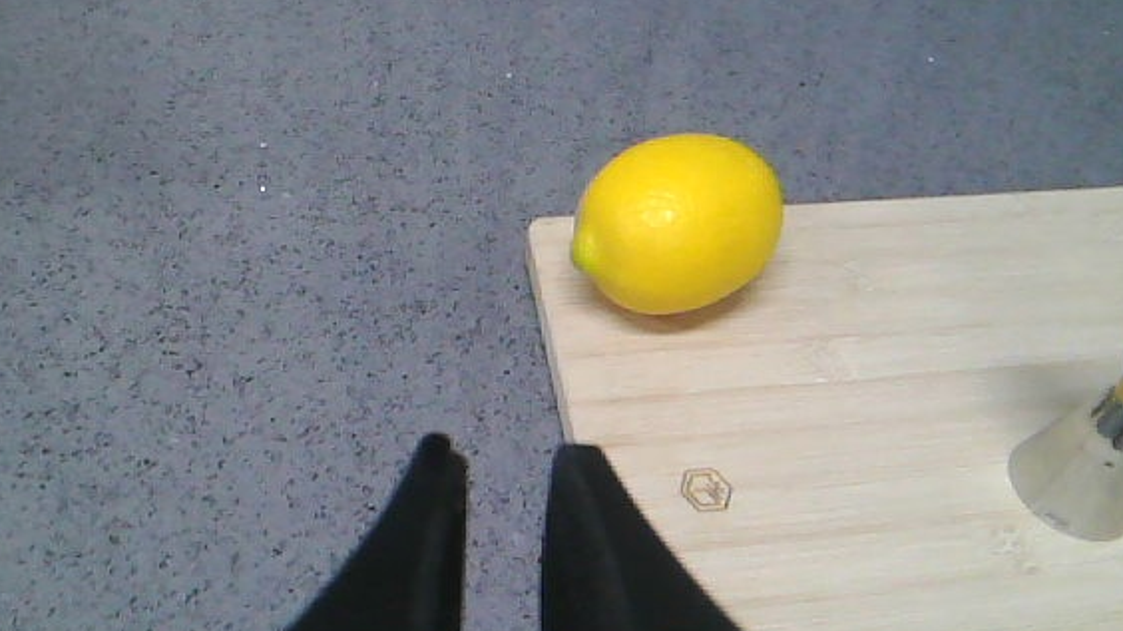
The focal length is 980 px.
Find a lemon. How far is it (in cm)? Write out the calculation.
Pixel: (679, 215)
Opposite edges: (574, 223), (781, 223)
Apparent size = 781 - 574 = 207 px
Physical size ≈ 7.7 cm
Distance from the camera = focal length × physical size / apparent size = 980 × 7.7 / 207 = 36.5 cm
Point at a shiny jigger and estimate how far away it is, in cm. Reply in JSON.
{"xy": [1078, 472], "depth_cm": 32.0}
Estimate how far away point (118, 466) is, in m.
0.343
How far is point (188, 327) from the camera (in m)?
0.390
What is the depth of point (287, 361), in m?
0.381
